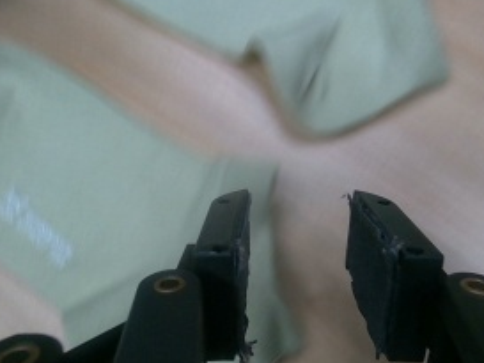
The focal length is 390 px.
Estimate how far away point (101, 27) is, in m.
0.182
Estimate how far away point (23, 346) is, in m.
0.058
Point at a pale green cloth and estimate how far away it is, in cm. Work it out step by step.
Position in the image: (73, 193)
Edge pixels: (52, 302), (136, 122)
Size in pixels = sqrt((136 - 52)**2 + (302 - 122)**2) = 199 px
Physical size ~ 7.9 cm
Depth = focal length * physical size / size in pixels = 390 * 7.9 / 199 = 15.5 cm
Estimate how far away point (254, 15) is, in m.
0.175
